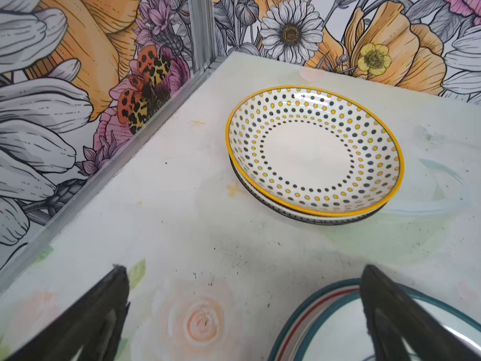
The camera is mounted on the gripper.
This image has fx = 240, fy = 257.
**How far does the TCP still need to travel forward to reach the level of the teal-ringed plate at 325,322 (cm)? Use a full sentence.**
The remaining forward travel before the fingers are even with the teal-ringed plate at 325,322 is 3.9 centimetres.

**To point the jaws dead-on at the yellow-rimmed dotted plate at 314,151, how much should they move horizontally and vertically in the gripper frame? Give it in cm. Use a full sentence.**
The in-plane displacement from the gripper axis to the yellow-rimmed dotted plate at 314,151 amounts to 9.2 centimetres right and 5.4 centimetres down.

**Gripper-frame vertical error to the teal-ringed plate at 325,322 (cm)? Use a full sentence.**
For the arm to point straight at the teal-ringed plate at 325,322, its up/down shift in the tool frame is 9.9 centimetres down.

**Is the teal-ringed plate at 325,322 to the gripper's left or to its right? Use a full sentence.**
In this image, the teal-ringed plate at 325,322 sits on the gripper's right.

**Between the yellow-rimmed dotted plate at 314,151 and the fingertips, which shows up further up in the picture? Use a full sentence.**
The yellow-rimmed dotted plate at 314,151 is further up in the picture.

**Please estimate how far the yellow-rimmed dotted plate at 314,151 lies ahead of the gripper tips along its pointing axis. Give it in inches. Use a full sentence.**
The axial distance from the jaws to the yellow-rimmed dotted plate at 314,151 is 8.1 inches.

